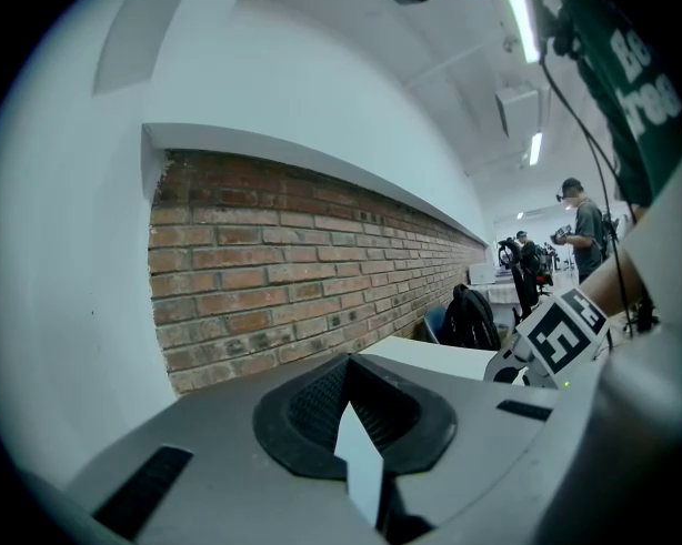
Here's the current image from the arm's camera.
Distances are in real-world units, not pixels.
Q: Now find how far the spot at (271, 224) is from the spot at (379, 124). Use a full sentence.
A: The real-world distance between the spot at (379, 124) and the spot at (271, 224) is approximately 732 mm.
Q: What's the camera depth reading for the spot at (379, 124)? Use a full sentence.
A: The camera is separated from the spot at (379, 124) by 660 mm.
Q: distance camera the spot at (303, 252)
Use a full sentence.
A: The range from the camera to the spot at (303, 252) is 529 mm.
